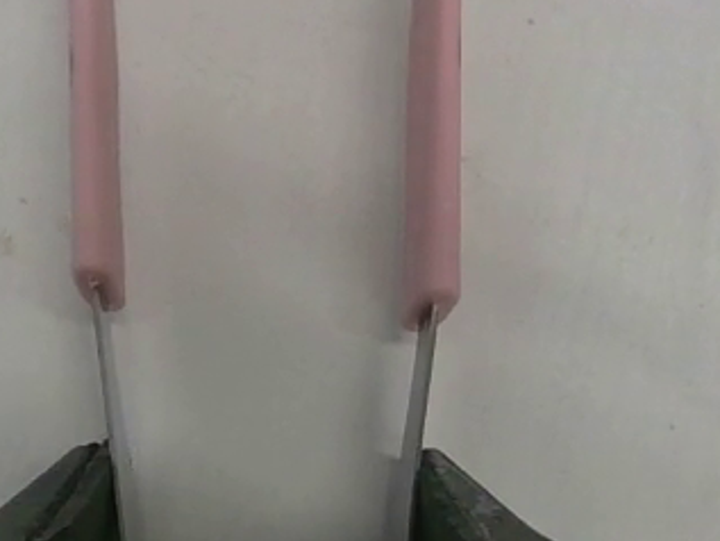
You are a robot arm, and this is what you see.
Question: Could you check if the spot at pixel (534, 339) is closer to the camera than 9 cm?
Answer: Nope

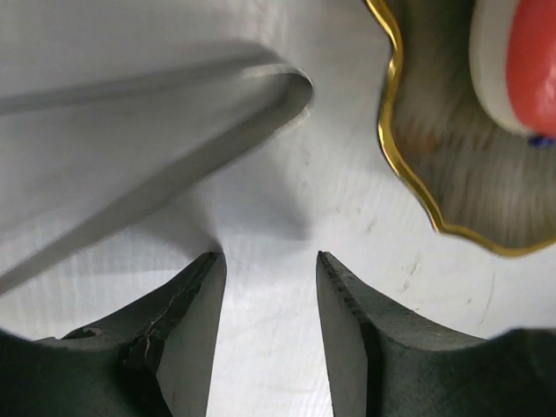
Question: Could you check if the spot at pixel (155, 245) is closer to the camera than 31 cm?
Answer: Yep

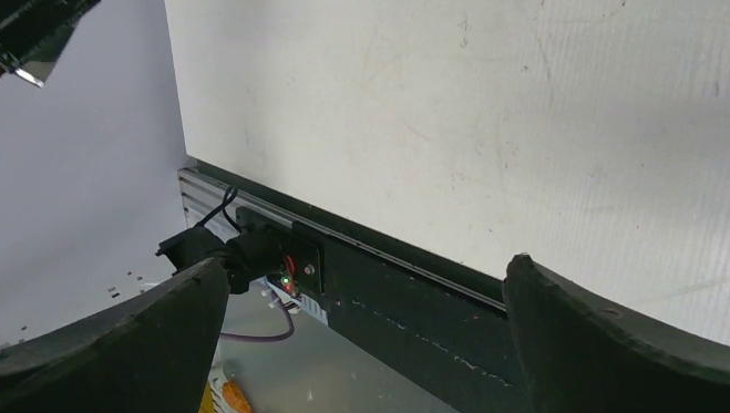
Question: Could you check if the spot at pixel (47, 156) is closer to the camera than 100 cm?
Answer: Yep

